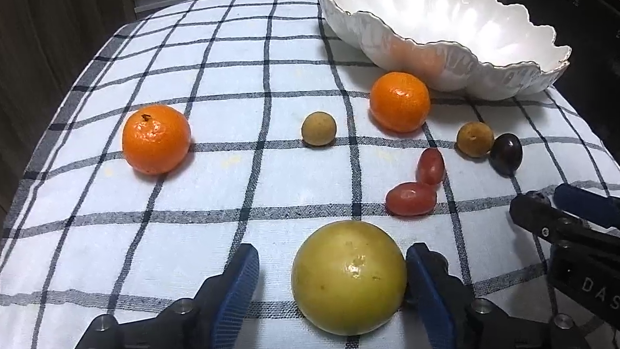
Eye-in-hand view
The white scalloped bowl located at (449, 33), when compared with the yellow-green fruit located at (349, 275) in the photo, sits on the right.
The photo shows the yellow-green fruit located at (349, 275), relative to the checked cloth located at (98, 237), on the right.
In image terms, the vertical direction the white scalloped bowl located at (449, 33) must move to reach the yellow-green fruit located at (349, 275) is down.
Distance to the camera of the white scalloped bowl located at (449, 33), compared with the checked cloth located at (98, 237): farther.
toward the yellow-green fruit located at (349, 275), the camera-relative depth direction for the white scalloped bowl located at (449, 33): closer
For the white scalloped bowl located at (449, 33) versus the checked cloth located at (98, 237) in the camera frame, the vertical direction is up.
